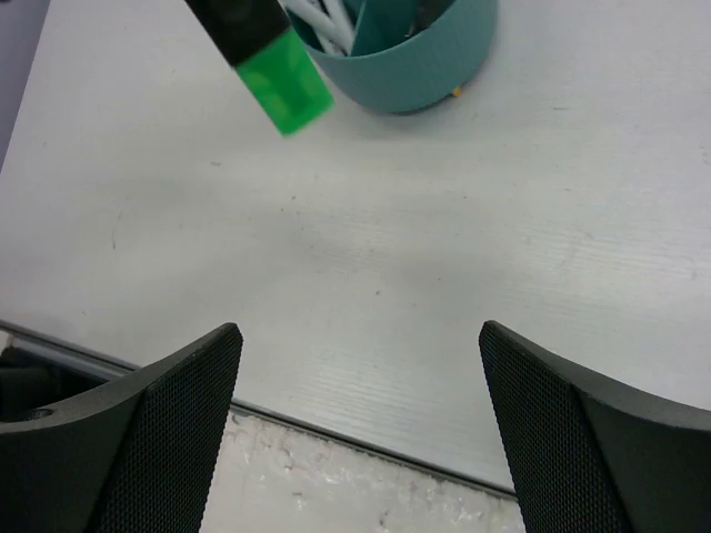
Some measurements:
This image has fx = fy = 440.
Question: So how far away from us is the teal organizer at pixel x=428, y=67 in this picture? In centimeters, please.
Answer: 29.9 centimeters from the camera.

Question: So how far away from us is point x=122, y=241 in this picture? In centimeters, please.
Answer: 47.7 centimeters from the camera.

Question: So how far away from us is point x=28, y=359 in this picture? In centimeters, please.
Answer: 48.1 centimeters from the camera.

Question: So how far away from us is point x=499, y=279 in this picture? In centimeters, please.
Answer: 31.6 centimeters from the camera.

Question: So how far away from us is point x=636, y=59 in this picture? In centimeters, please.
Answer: 30.6 centimeters from the camera.

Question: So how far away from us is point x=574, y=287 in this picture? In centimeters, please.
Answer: 29.6 centimeters from the camera.

